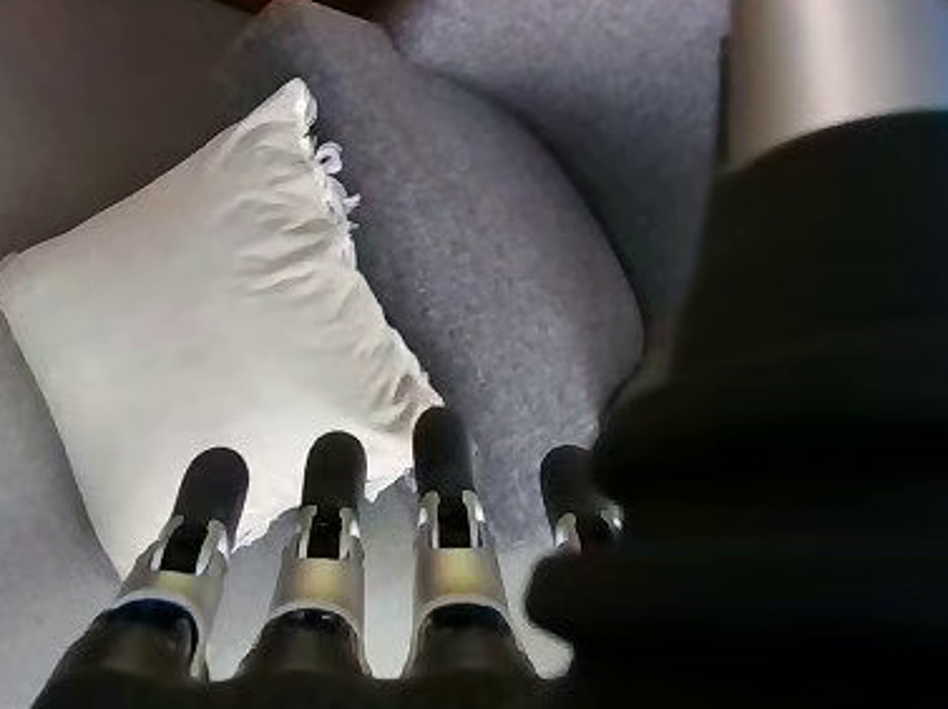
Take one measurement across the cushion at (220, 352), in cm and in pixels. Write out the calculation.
True size ≈ 33.8 cm
Edges: (150, 188), (287, 507)
Size in the image = √((287 - 150)² + (507 - 188)²) = 347 px
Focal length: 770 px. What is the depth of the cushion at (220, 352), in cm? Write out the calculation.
Depth = focal length × true size / size in the image = 770 × 33.8 / 347 = 75.0 cm
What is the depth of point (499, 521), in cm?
74.5
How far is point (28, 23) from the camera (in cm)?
113.6
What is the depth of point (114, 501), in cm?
76.1
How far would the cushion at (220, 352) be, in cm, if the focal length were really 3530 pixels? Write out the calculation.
Depth = focal length × true size / size in the image = 3530 × 33.8 / 347 = 343.8 cm
